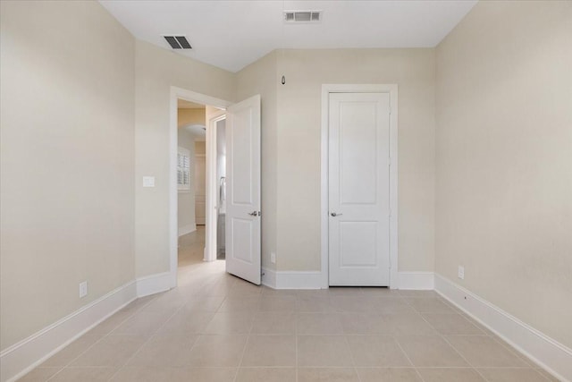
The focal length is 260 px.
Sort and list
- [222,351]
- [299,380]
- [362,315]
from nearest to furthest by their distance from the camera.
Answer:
[299,380] → [222,351] → [362,315]

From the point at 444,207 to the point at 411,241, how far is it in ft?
1.78

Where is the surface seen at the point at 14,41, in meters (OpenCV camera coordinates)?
(-1.76, -0.97, 1.68)

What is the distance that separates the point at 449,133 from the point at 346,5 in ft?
5.52

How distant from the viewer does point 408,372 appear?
168 cm

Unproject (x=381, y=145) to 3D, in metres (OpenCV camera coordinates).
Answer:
(1.15, -0.55, 3.13)

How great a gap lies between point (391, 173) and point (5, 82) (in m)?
3.40

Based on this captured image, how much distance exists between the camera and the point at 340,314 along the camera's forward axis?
97.9 inches

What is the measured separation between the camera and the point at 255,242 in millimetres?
3262

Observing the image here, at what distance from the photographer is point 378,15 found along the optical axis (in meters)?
2.55

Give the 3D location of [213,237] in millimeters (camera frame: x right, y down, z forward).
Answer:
(-1253, 799, 4477)

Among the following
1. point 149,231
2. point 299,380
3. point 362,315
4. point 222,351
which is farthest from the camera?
point 149,231

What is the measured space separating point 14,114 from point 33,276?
3.59ft

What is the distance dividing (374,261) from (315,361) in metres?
1.66

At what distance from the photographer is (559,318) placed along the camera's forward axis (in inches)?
65.5

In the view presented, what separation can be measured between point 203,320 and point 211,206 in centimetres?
231

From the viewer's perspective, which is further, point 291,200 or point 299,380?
point 291,200

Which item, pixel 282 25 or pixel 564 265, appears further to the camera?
pixel 282 25

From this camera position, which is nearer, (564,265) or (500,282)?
(564,265)

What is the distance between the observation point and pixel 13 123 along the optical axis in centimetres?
168

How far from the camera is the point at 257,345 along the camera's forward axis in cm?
197

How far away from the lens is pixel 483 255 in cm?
233

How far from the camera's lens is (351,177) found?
3156 mm
